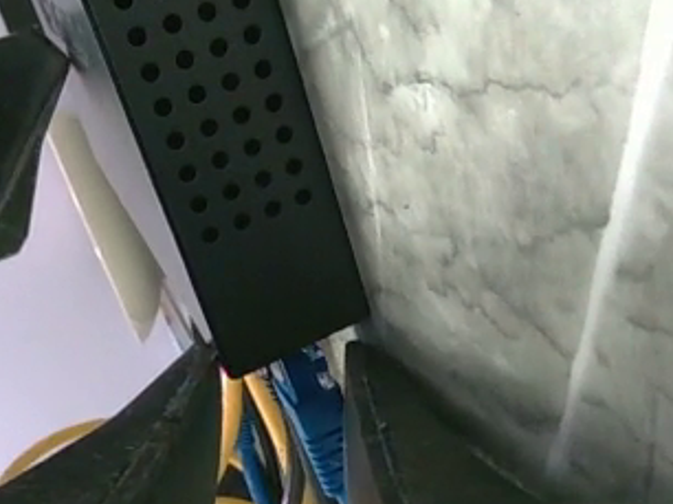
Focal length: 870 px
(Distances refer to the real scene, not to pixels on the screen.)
Between pixel 188,183 and pixel 172,243, the distance is 0.5 inches.
Between pixel 300,324 and pixel 9,18, the distance is 11.0 inches.
Between pixel 14,23 and pixel 31,423, the distance is 22.1 inches.
From the lens, pixel 172,243 is about 5.2 inches away.
Given pixel 14,23 and pixel 188,183, the farther one from the lens is pixel 14,23.
Of the two, pixel 9,18 and pixel 31,423, the farther is pixel 31,423.
